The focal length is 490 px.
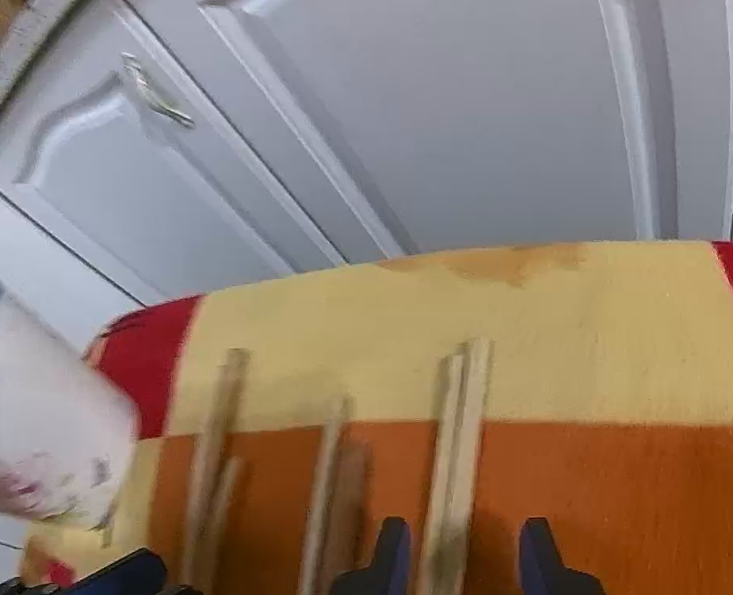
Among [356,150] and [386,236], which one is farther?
[386,236]

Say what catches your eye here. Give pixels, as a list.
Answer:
- cup (30,434)

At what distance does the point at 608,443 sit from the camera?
0.124m

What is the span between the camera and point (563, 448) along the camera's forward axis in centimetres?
13.1

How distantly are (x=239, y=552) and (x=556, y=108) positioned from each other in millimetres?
378

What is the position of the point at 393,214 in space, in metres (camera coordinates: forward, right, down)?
(0.525, 0.027, -0.090)

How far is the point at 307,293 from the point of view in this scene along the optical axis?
233mm

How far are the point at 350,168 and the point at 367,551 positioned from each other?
1.313 ft

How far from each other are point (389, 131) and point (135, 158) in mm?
304

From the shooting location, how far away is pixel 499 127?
395 millimetres

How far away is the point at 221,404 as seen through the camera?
21.9 centimetres

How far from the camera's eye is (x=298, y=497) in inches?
6.68

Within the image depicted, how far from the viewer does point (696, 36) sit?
259 millimetres

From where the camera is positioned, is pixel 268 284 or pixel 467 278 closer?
pixel 467 278

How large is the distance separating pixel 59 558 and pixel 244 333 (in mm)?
200

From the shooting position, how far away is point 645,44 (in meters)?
0.284

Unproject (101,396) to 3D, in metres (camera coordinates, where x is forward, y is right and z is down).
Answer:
(0.241, -0.150, 0.045)

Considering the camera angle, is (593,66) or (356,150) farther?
(356,150)
